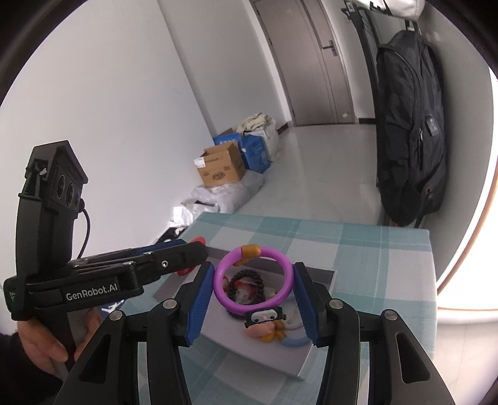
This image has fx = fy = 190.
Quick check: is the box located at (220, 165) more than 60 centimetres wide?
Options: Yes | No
No
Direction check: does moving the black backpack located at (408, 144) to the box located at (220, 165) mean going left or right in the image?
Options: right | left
left
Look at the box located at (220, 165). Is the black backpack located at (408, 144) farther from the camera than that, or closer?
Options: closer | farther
closer
